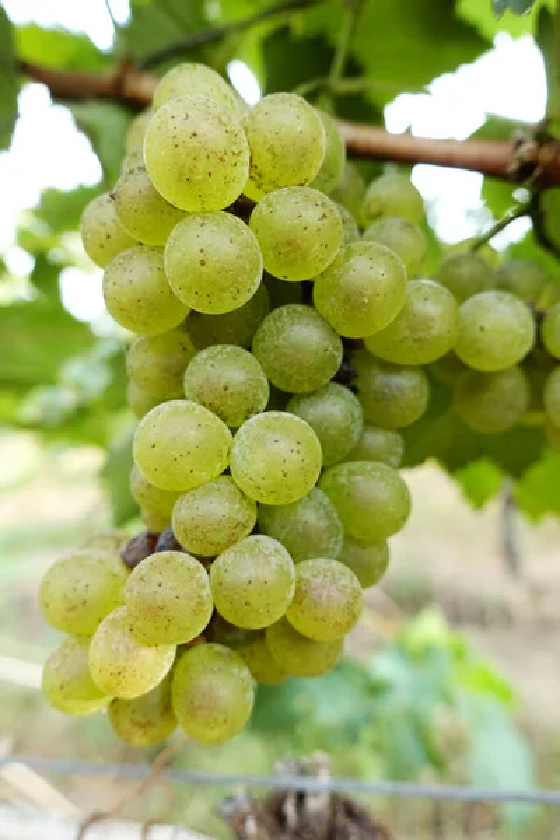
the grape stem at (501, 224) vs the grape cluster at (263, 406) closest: The grape cluster
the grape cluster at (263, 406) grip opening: 65 millimeters
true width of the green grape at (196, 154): 14 millimeters
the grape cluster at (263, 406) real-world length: 94 millimeters
